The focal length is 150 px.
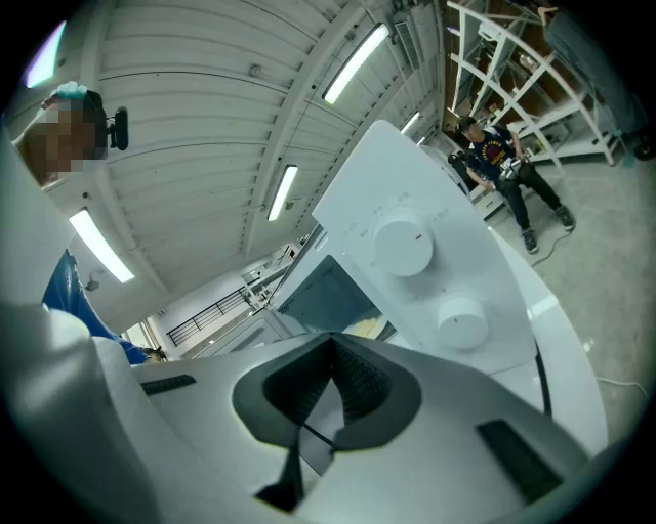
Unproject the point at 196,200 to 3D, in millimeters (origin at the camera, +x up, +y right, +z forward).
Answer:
(767, -1744, 1612)

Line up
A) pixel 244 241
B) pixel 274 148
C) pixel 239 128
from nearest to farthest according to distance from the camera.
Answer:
pixel 239 128
pixel 274 148
pixel 244 241

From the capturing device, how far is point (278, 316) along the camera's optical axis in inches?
14.34

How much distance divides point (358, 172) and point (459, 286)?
100 mm

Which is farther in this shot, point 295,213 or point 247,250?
point 295,213

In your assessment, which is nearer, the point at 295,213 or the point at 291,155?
the point at 291,155

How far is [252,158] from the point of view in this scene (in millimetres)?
1773

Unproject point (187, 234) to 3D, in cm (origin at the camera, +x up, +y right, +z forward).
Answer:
(35.5, -217.0, 188.3)

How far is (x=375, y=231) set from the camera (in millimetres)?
91

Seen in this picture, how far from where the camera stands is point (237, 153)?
60.91 inches

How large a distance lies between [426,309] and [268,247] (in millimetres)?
3852

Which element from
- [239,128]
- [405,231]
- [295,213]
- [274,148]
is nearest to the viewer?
[405,231]

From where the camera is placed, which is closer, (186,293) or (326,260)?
(326,260)

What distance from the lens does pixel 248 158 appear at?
68.16 inches

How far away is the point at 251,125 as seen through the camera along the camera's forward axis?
1.359 m

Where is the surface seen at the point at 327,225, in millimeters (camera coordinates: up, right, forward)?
(27, -1, 126)

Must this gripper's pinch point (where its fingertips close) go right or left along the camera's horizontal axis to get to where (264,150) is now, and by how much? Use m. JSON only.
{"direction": "left", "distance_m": 0.864}

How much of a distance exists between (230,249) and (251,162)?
78.92 inches

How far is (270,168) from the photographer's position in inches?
77.00

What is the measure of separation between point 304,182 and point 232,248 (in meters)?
2.127

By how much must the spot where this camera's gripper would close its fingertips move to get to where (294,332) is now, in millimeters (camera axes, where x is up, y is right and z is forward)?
(-134, -78, 257)

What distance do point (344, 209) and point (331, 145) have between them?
3270 mm

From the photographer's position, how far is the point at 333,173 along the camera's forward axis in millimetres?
3377

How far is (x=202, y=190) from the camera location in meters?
1.591

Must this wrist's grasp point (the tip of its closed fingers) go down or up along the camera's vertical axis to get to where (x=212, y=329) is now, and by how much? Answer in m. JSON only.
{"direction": "down", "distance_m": 2.020}

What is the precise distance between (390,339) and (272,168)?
8.014 feet

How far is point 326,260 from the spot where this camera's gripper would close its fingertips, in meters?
0.101
